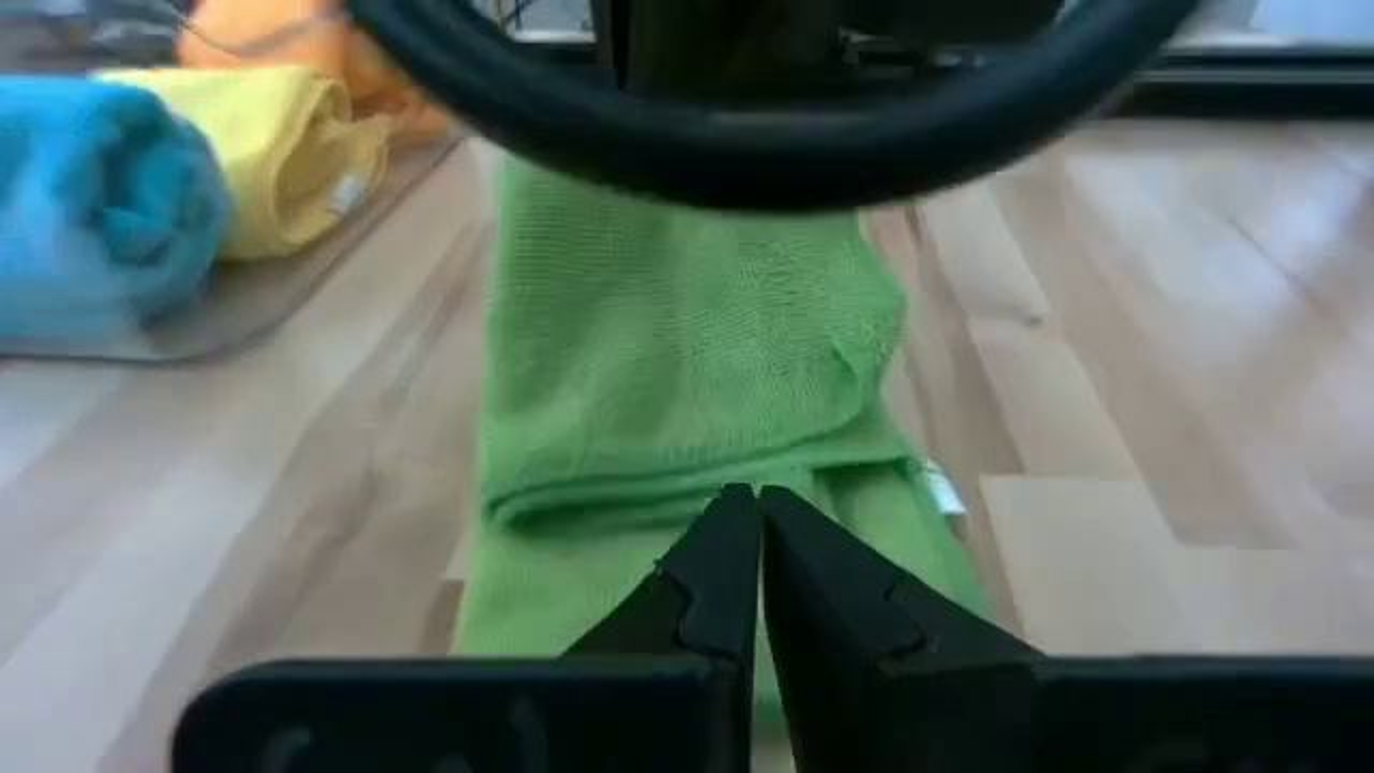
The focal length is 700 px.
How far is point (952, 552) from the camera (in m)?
0.166
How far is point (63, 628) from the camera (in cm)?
15.9
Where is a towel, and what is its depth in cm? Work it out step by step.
Position in the image: (112, 183)
Edges: (114, 84), (114, 333)
Apparent size = 333 - 84 = 249 px
True size ~ 7.9 cm
Distance = focal length * true size / apparent size = 700 * 7.9 / 249 = 22.2 cm
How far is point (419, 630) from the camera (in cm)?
15.7
